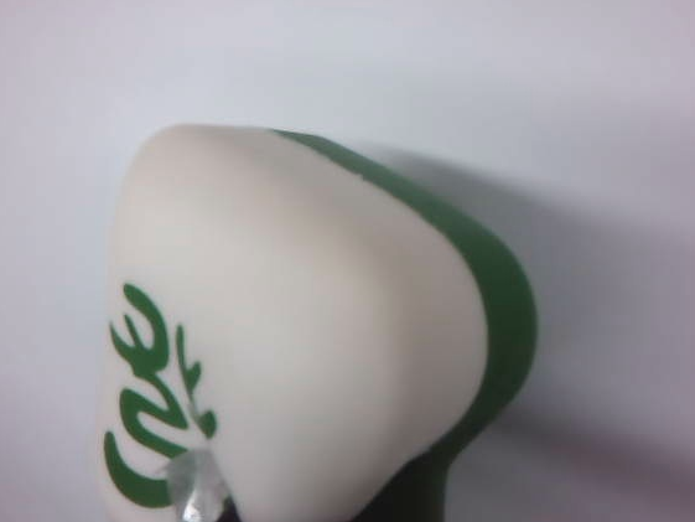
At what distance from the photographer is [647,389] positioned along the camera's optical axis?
14.6 cm

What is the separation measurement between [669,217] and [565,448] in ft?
0.219

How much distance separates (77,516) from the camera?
0.246m

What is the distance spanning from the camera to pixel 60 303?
246 mm

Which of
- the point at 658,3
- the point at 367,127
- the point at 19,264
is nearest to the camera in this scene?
the point at 658,3

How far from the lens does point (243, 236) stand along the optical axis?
0.298 ft

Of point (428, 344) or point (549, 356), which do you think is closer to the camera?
point (428, 344)

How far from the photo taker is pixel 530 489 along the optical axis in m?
0.161

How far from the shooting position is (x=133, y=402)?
11.1 centimetres

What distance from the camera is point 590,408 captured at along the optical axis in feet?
0.500

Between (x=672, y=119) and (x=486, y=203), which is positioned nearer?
(x=672, y=119)

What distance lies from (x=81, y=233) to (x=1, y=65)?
0.093m

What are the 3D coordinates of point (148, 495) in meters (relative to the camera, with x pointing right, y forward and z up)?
(-0.039, 0.111, -0.046)

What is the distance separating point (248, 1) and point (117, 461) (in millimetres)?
152

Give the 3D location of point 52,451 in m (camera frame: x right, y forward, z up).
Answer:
(-0.131, 0.252, -0.085)

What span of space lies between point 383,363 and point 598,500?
0.357 ft

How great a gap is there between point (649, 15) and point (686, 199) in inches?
1.79

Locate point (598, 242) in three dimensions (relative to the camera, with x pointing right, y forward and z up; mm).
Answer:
(65, 148, 5)

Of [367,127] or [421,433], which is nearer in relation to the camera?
[421,433]

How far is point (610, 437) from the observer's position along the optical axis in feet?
0.495

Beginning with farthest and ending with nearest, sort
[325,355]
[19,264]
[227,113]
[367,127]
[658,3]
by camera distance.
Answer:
[19,264]
[227,113]
[367,127]
[658,3]
[325,355]

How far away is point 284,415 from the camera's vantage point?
3.19 inches

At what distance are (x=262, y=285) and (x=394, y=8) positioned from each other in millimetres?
117
